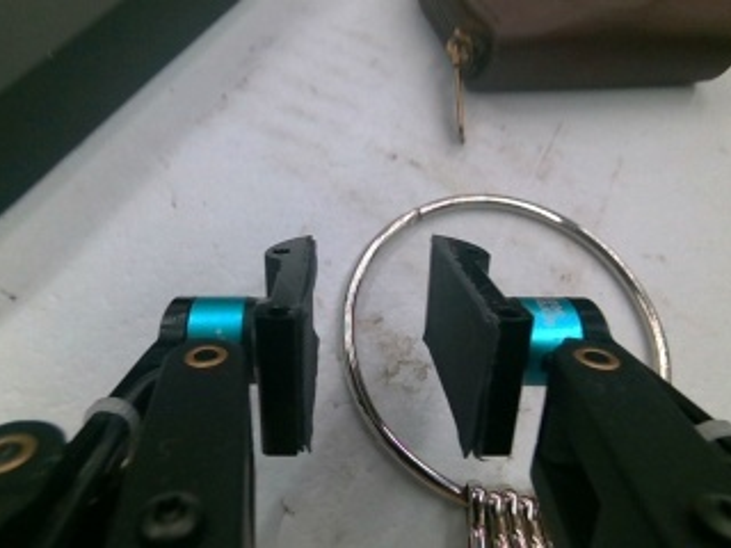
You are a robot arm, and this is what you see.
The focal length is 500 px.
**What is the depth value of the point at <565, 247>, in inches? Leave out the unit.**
6.0

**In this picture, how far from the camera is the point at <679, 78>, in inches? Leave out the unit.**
7.4

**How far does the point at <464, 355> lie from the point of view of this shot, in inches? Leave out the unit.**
3.4

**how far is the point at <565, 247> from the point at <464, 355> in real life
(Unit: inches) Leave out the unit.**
3.2

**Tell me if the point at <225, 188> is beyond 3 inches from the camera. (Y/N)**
Y

